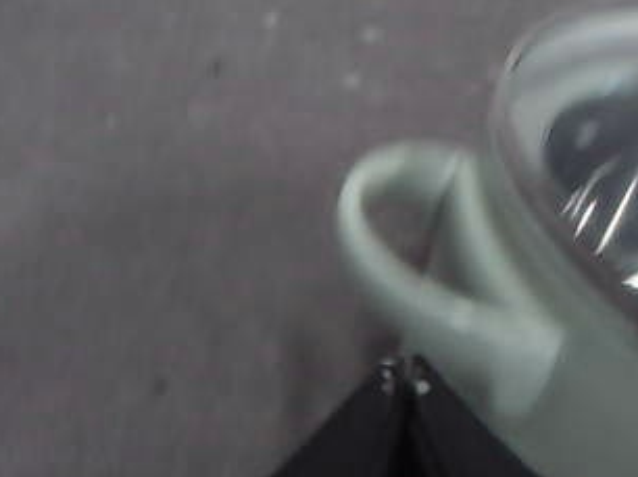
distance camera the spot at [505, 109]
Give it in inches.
In this image, the depth of the spot at [505, 109] is roughly 8.5in.
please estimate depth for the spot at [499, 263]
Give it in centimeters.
The spot at [499, 263] lies at roughly 18.6cm from the camera.
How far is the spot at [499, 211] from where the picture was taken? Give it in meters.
The range from the camera to the spot at [499, 211] is 0.193m.
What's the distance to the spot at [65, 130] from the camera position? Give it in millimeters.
Looking through the camera, the spot at [65, 130] is about 438mm away.
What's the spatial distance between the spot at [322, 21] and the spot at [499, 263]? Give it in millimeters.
A straight line from the spot at [322, 21] to the spot at [499, 263] would be 425mm long.
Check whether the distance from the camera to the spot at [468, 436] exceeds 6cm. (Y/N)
Y
